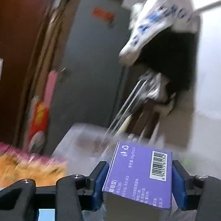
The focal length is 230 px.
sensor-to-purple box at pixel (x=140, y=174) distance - 0.4 feet
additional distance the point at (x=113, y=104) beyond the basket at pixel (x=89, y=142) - 8.0 feet
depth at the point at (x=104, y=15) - 8.7 feet
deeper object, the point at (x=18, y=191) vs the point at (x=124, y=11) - the point at (x=124, y=11)
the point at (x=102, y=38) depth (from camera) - 8.8 feet
